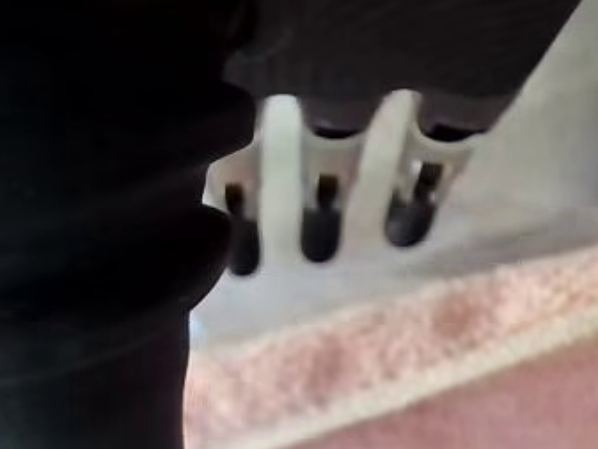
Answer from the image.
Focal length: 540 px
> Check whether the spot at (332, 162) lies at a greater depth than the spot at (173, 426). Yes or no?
Yes
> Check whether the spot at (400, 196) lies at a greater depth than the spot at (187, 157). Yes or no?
Yes
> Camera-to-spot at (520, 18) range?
8.1 centimeters
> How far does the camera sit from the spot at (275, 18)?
6.5 centimeters
